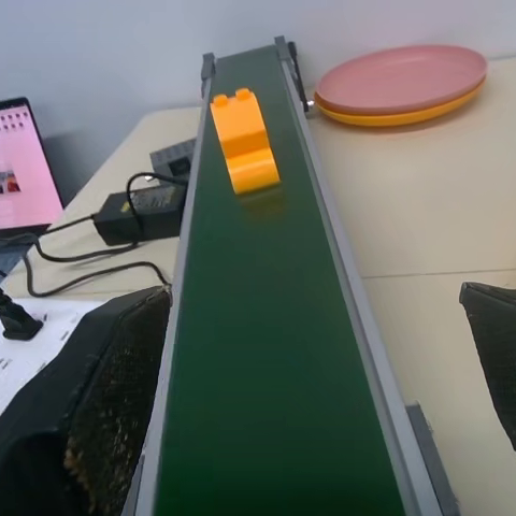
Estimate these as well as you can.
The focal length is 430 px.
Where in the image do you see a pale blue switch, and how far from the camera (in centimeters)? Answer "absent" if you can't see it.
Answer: absent
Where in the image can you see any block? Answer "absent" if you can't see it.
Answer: <245, 139>
